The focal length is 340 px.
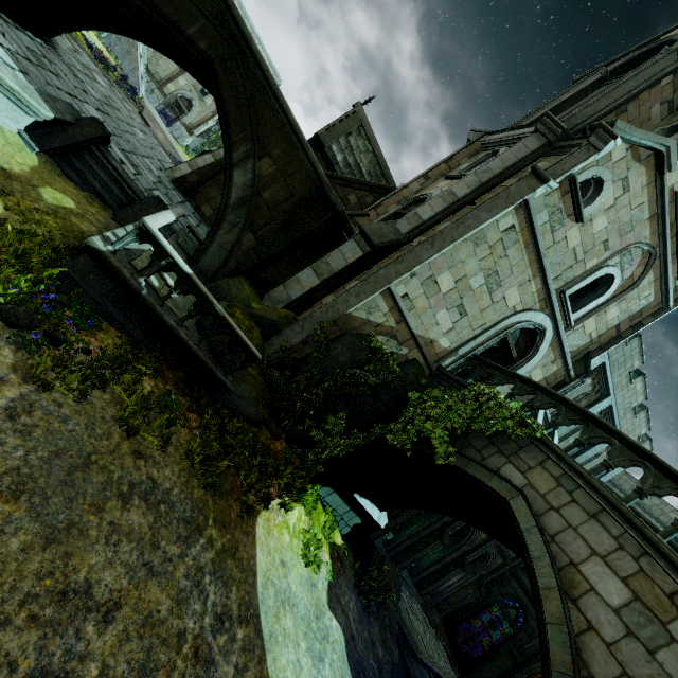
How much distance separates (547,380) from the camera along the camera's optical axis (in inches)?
502

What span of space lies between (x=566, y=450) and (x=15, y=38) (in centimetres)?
1639

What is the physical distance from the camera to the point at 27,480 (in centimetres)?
407

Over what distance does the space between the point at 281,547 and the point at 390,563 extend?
10.7m

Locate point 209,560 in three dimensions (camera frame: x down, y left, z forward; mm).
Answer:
(3752, 2194, 5730)

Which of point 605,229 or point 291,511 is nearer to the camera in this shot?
point 291,511

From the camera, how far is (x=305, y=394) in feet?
30.6

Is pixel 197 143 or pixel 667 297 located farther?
pixel 197 143

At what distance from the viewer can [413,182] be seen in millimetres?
14703

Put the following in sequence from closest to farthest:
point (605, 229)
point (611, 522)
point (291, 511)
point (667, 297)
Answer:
point (611, 522), point (291, 511), point (605, 229), point (667, 297)

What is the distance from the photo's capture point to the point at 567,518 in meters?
6.37

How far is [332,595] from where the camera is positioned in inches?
375

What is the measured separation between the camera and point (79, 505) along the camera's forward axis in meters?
4.43

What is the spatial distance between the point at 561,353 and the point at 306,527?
10.5 meters

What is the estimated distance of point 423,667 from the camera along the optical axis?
46.1ft

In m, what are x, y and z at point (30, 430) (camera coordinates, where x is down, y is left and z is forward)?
(1.19, 4.02, 4.41)

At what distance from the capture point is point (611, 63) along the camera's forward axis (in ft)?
47.3

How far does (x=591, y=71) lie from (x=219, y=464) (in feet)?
68.7

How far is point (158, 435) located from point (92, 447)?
1.05 metres

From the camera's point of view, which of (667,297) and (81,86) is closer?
(81,86)

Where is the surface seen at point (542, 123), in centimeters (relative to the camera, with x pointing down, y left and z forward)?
(-712, -673, 1120)

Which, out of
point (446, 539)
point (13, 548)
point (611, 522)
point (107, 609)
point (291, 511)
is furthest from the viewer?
point (446, 539)

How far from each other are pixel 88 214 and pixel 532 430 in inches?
455
